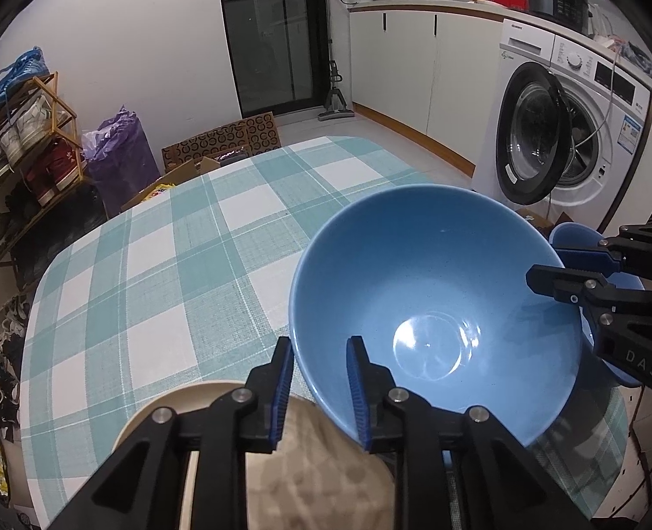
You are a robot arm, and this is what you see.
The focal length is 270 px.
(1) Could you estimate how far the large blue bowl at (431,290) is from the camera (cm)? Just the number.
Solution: 19.5
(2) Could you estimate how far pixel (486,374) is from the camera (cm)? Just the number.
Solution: 15.2
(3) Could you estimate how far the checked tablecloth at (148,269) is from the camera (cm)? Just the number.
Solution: 27.7
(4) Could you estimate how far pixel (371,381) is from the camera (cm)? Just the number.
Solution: 8.5
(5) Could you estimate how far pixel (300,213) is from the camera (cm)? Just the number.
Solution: 32.3
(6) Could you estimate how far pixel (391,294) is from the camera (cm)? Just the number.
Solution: 19.4
